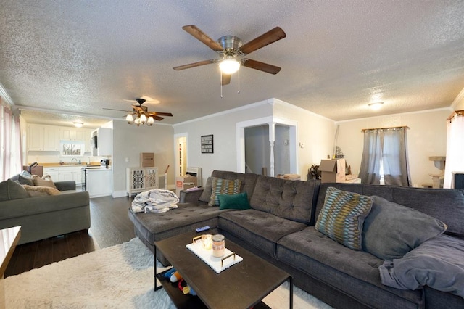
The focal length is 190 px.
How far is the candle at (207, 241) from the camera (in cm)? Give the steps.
Edge pixels: (207, 234), (207, 249)
Physical span: about 13.8 cm
Span in pixels = 249 - 234 = 15 px
Depth = focal length * physical span / span in pixels = 190 * 13.8 / 15 = 174.8 cm
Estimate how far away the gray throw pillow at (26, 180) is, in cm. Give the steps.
Edge pixels: (17, 178), (33, 182)
Physical span: about 29.4 cm
Span in pixels = sqrt((33 - 17)^2 + (182 - 178)^2) = 16 px
Depth = focal length * physical span / span in pixels = 190 * 29.4 / 16 = 349.1 cm
